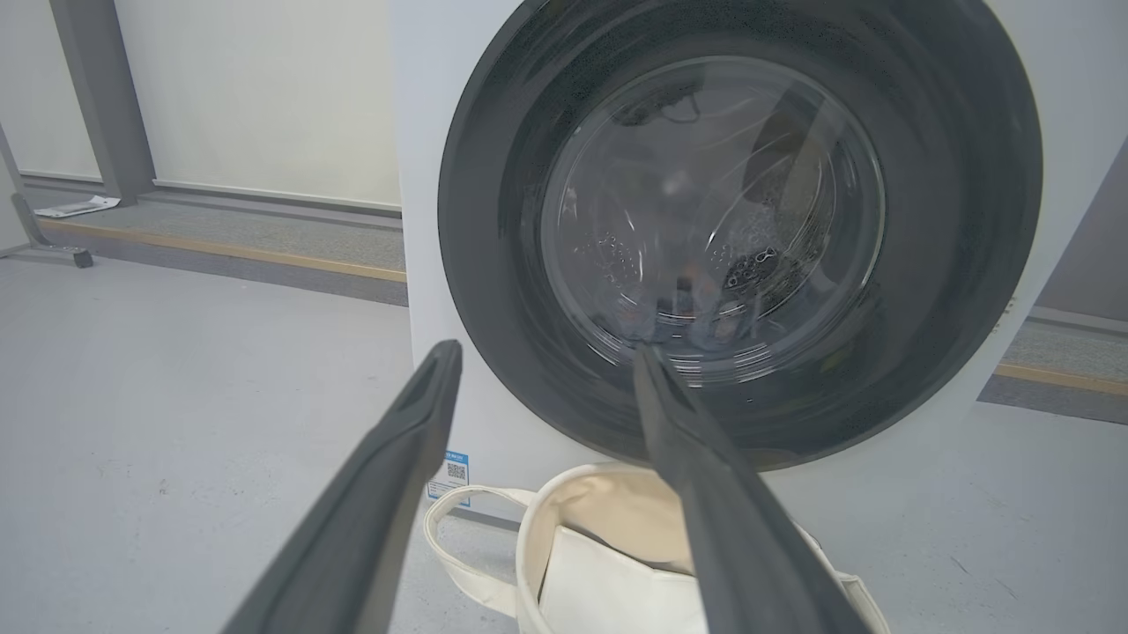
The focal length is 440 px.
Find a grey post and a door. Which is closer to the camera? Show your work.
Grey post: at (102, 96), depth ~ 145.0 cm
Door: at (953, 220), depth ~ 33.1 cm
Depths: 33.1 < 145.0
Closer: door
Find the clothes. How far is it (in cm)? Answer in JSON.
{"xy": [697, 313], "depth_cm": 48.1}
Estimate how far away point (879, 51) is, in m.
0.30
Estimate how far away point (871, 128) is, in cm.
33.8
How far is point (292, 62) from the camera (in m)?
1.35
